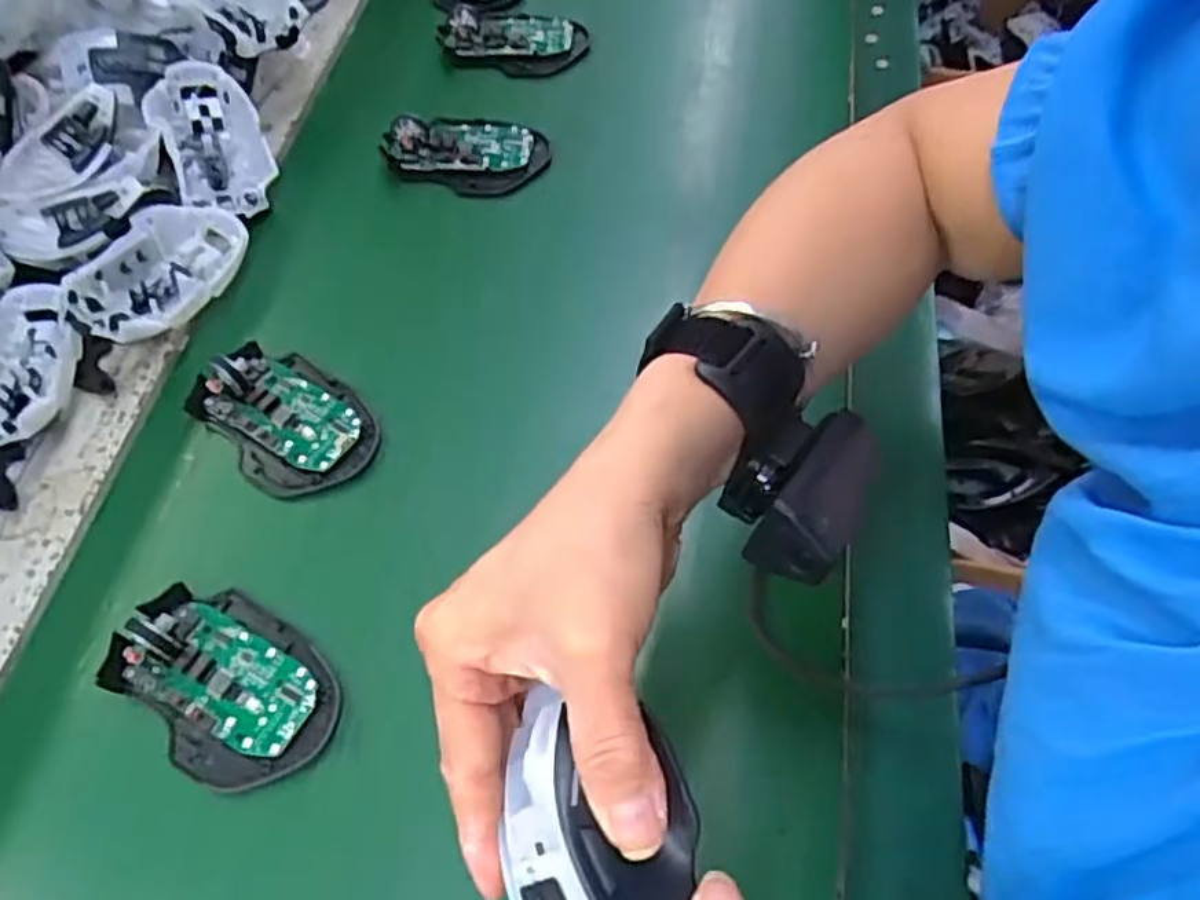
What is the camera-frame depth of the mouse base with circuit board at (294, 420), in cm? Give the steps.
Edges: (223, 354), (341, 486)
Actual size across the view ≈ 10.0 cm
Size in pixels = √((341 − 223)² + (486 − 354)²) = 177 px
Focal length ≈ 840 px
Depth = focal length × actual size ÷ size in pixels = 840 × 10.0 ÷ 177 = 47.5 cm
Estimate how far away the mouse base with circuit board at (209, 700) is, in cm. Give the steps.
Edges: (147, 601), (304, 768)
Actual size across the view ≈ 10.8 cm
Size in pixels = √((304 − 147)² + (768 − 601)²) = 229 px
Depth = focal length × actual size ÷ size in pixels = 840 × 10.8 ÷ 229 = 39.6 cm
